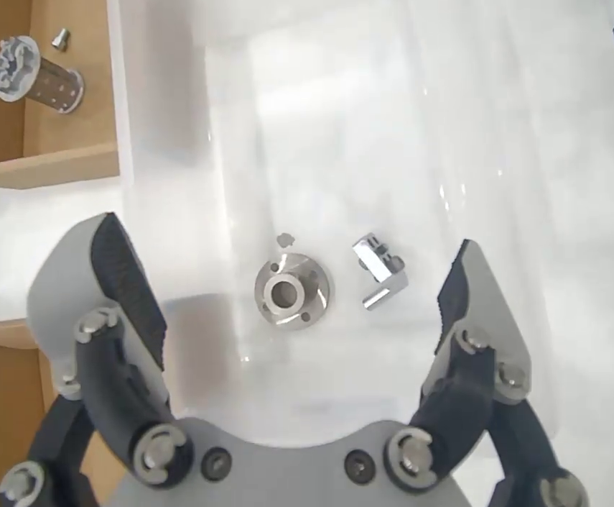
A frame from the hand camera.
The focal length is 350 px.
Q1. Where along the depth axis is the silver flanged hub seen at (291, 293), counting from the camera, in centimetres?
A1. 25.3

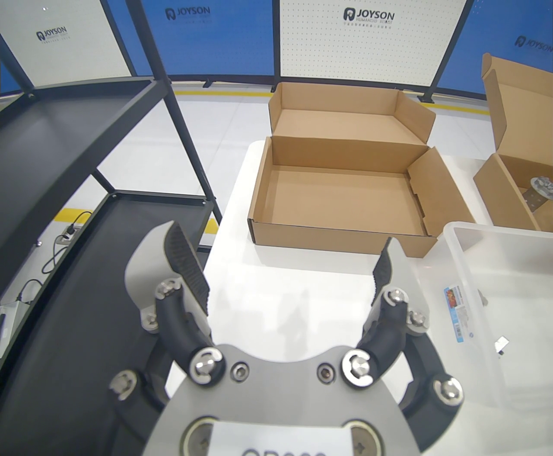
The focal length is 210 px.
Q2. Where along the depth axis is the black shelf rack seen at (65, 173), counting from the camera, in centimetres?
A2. 26.3

